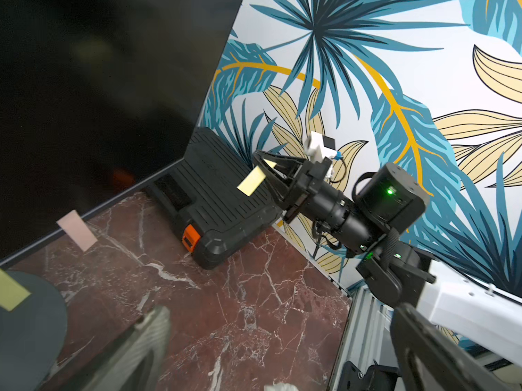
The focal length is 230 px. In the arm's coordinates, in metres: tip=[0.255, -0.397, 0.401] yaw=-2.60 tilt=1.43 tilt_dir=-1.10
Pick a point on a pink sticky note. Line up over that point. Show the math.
Pink sticky note: pixel (70, 222)
Spot straight below the gripper: below the image
Error right in the image ≈ -0.171 m
Error up in the image ≈ 0.150 m
Image right, in the arm's axes = (cos(yaw), sin(yaw)) = (cos(-2.60), sin(-2.60)) = (-0.857, -0.516)
Image up, in the arm's axes = (-sin(yaw), cos(yaw)) = (0.516, -0.857)
Move = error right · image right + error up · image up = -0.171 · (-0.857, -0.516) + 0.150 · (0.516, -0.857) = (0.224, -0.040) m
New position = tip + move = (0.255, -0.397) + (0.224, -0.040) = (0.479, -0.437) m
Distance to move = √(0.224² + (-0.040)²) = 0.228 m
Already lined up (within 0.02 m)? 0.228 ≥ 0.02, so no
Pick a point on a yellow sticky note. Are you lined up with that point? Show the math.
Yellow sticky note: pixel (256, 177)
Spot straight below the gripper: below the image
Error right in the image ≈ 0.013 m
Error up in the image ≈ 0.222 m
Image right, in the arm's axes = (cos(yaw), sin(yaw)) = (cos(-2.60), sin(-2.60)) = (-0.857, -0.516)
Image up, in the arm's axes = (-sin(yaw), cos(yaw)) = (0.516, -0.857)
Move = error right · image right + error up · image up = 0.013 · (-0.857, -0.516) + 0.222 · (0.516, -0.857) = (0.103, -0.197) m
New position = tip + move = (0.255, -0.397) + (0.103, -0.197) = (0.358, -0.594) m
Distance to move = √(0.103² + (-0.197)²) = 0.222 m
Lined up (within 0.02 m)? 0.222 ≥ 0.02, so no
